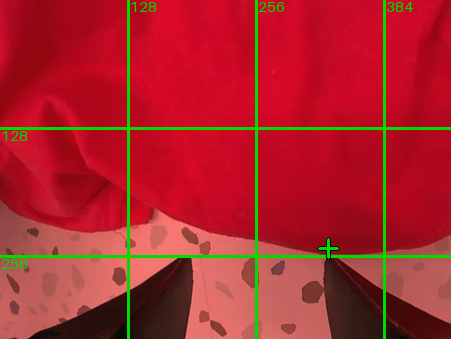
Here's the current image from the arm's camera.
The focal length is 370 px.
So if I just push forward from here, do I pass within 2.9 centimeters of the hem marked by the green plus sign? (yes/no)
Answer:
No.
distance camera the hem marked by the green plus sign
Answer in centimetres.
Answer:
19
